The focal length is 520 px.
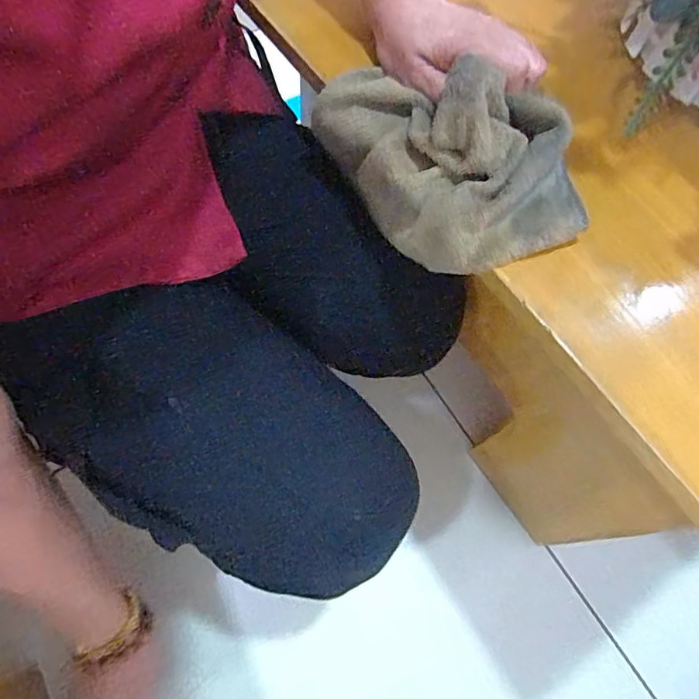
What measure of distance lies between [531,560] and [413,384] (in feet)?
0.77

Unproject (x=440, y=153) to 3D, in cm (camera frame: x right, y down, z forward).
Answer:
(5.5, -12.0, 30.9)

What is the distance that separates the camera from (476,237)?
0.30 metres

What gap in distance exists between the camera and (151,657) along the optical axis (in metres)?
0.50

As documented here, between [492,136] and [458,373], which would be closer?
[492,136]

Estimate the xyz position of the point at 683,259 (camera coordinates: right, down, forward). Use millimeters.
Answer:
(205, -57, 320)

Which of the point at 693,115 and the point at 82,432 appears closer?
the point at 82,432

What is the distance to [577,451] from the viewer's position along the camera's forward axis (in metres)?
0.44

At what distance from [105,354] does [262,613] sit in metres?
0.34

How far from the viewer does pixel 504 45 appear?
1.008ft

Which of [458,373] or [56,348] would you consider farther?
[458,373]

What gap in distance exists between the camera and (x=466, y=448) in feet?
2.08

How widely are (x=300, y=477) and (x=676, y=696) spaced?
46.8 centimetres

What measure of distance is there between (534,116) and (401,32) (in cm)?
10.9

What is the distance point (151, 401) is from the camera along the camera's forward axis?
34.2 cm

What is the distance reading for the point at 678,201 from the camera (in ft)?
1.11

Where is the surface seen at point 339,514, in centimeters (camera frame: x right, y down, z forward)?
(-0.7, 10.7, 35.0)

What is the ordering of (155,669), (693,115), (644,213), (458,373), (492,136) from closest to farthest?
1. (492,136)
2. (644,213)
3. (693,115)
4. (155,669)
5. (458,373)

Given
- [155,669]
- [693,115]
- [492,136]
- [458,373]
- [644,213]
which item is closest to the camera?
[492,136]

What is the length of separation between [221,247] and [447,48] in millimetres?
197

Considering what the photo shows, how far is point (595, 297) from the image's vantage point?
307mm

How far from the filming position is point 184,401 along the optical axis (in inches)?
13.84

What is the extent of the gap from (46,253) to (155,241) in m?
0.07
